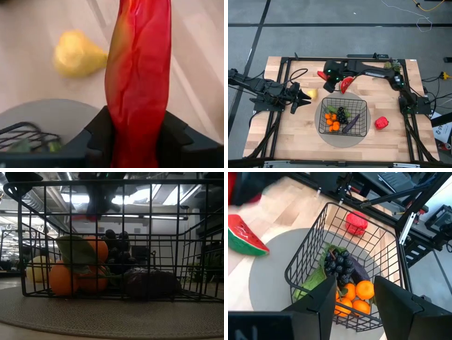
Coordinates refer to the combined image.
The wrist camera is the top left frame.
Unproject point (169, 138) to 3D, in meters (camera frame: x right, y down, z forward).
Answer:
(0.021, 0.020, 0.065)

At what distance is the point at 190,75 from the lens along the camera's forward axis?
0.314 m

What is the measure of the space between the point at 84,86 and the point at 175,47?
7.25 inches

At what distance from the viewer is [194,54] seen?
320mm

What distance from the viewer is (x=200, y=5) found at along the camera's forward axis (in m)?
0.336

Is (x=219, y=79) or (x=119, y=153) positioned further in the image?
(x=219, y=79)

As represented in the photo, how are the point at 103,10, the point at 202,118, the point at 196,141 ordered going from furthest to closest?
the point at 103,10 > the point at 202,118 > the point at 196,141

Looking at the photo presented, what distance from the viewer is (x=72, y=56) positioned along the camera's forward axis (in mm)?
263

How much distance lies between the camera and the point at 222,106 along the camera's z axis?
30.0 cm

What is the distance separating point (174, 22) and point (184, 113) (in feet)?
0.561

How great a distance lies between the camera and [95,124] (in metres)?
0.075

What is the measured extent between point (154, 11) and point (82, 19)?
30.3cm

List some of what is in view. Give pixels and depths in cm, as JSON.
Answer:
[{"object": "glossy red chili", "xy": [138, 67], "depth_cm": 7.3}]

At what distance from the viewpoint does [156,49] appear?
0.239 ft

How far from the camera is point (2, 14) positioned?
0.363m

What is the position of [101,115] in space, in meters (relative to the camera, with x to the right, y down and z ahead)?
(-0.005, 0.015, 0.087)

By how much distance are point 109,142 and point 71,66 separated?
21.4 cm
